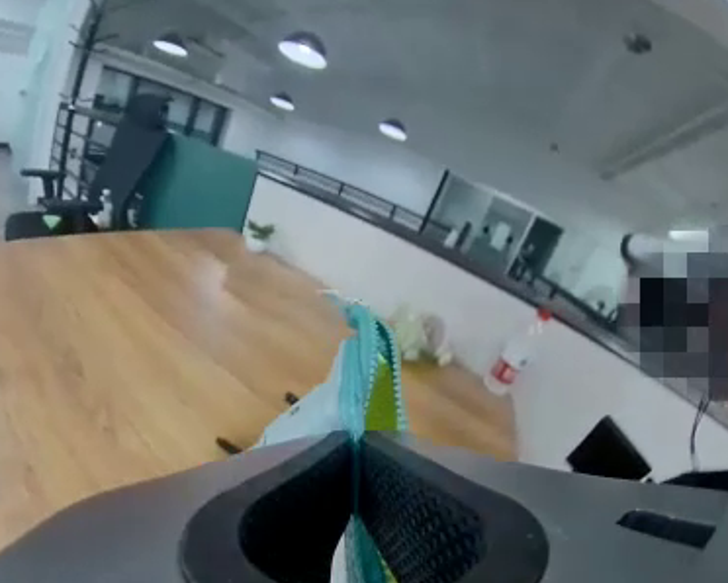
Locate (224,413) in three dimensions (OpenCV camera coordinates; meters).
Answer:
(-0.176, 0.156, 0.337)

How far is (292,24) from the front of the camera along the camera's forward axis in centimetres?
371.9

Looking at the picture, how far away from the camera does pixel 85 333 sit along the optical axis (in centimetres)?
32.0

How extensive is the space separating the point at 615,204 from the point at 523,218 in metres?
2.233

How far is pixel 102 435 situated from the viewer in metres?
0.229

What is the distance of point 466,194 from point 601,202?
127.27 inches

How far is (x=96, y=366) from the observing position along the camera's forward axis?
0.291 metres

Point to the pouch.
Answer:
(364, 374)

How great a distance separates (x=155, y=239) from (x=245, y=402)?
55.2 cm

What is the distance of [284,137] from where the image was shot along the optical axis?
6749mm

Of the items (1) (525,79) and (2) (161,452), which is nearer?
(2) (161,452)

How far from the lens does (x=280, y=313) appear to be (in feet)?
2.014

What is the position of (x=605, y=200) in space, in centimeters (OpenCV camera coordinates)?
(541.8, -201.6, 548.2)

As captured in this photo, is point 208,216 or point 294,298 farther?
point 208,216

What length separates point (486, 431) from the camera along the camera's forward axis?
1.758 feet

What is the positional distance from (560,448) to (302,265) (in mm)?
901

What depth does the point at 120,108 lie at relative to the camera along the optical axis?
4324 millimetres

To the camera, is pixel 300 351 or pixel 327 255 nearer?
pixel 300 351
